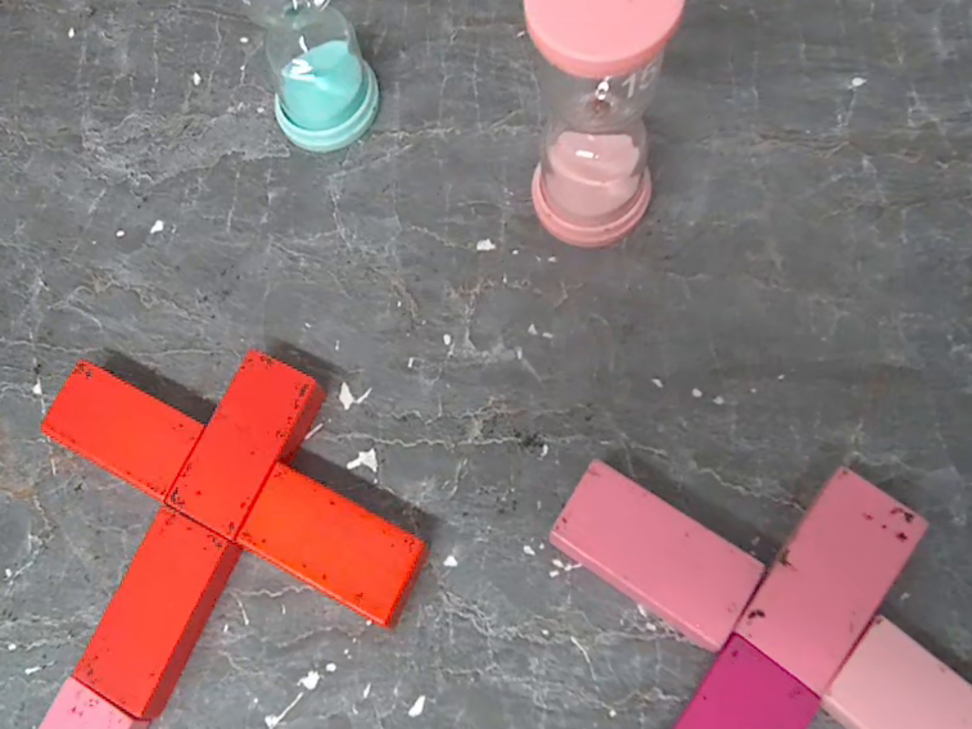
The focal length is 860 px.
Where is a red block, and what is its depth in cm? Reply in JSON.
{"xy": [177, 571], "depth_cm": 29.3}
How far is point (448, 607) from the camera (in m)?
0.288
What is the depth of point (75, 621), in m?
0.308
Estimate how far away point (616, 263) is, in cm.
31.8
